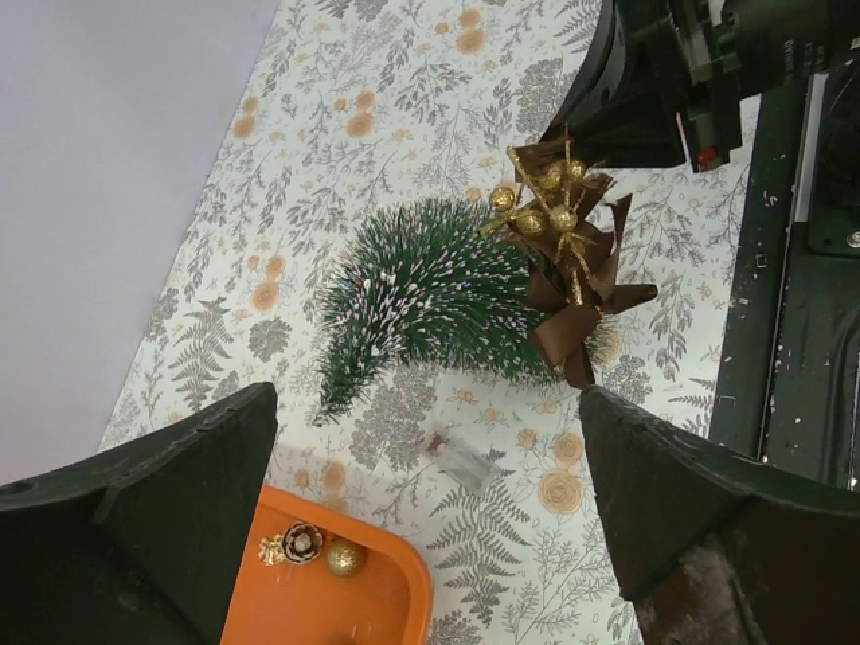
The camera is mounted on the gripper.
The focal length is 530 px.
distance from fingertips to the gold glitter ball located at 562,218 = 137 millimeters
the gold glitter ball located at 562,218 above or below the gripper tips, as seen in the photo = above
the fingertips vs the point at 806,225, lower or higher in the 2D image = lower
